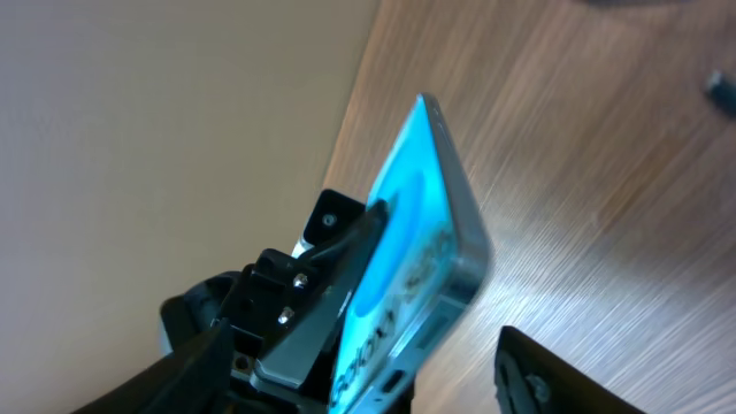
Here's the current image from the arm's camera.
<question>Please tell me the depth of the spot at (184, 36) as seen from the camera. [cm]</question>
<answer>41.3</answer>
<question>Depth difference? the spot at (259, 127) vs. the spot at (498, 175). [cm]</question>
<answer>14.5</answer>
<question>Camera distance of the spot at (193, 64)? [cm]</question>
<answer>43.7</answer>
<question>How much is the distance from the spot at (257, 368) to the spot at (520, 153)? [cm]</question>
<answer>31.6</answer>
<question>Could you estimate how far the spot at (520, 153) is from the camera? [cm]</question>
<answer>36.8</answer>
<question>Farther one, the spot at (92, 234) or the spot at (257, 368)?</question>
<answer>spot at (92, 234)</answer>
